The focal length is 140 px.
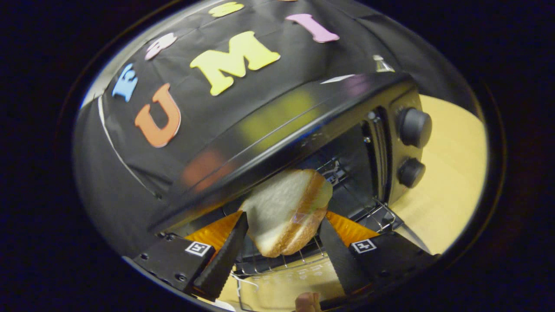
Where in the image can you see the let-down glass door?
[295, 277]

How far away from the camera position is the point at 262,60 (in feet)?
1.428

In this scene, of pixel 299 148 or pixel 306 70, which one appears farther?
pixel 306 70

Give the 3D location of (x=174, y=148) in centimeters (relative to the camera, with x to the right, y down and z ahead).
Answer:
(-49.9, -5.0, 51.0)

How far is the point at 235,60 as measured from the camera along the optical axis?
422mm

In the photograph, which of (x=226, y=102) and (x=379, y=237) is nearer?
(x=379, y=237)

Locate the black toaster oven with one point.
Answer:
(277, 130)

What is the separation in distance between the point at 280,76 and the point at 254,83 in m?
0.111

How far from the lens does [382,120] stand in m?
0.079

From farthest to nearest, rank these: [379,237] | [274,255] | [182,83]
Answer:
[182,83], [274,255], [379,237]

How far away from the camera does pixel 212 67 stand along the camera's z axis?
41.7 cm

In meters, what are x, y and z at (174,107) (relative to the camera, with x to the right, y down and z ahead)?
(-0.486, -0.266, 0.447)

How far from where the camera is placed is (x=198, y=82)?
433 millimetres

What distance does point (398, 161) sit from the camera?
0.098 metres

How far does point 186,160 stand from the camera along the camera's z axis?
540mm

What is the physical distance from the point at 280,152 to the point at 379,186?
12.4 centimetres

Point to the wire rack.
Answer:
(383, 213)

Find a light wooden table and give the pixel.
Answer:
[451,173]

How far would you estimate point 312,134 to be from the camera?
7.3 cm

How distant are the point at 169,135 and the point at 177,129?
64 millimetres

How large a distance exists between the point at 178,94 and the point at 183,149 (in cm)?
30.1
